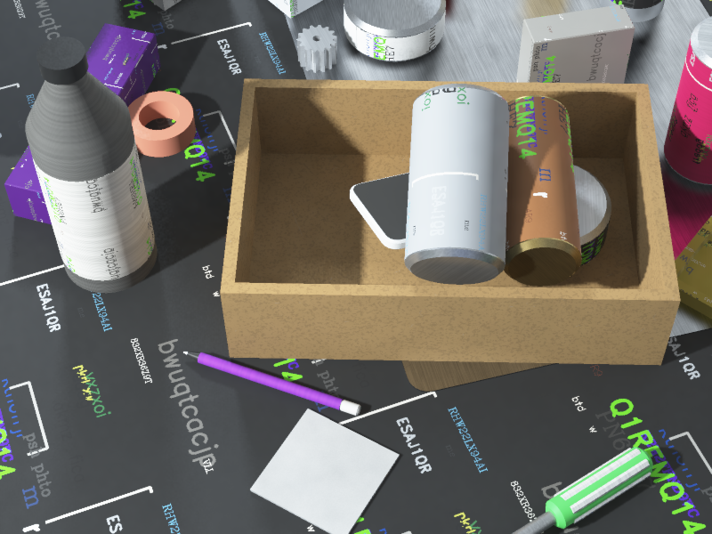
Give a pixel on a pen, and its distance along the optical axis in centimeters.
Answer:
[276, 383], 92.1 centimeters

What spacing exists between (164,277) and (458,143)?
0.250 metres

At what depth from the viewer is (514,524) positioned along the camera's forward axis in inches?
33.92

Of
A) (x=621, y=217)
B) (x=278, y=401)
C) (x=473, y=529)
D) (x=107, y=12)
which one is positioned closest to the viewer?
(x=473, y=529)

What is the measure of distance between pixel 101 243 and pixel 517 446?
0.317 metres

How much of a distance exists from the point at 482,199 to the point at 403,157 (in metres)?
0.192

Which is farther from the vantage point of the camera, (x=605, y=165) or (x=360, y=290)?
(x=605, y=165)

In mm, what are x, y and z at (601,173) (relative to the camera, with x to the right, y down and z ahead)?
(189, -72, 1040)

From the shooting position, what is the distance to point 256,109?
1015mm

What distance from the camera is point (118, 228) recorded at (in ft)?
3.050

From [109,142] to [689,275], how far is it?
0.424 m

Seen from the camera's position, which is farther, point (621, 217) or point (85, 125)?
point (621, 217)

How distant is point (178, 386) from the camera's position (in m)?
0.928

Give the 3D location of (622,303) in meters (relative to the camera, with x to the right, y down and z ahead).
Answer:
(0.174, 0.024, 0.880)

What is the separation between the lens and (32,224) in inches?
40.13

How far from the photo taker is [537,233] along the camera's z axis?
881mm

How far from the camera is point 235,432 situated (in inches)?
35.66

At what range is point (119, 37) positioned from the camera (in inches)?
42.97

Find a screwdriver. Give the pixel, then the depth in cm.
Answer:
(593, 490), 85.3 cm
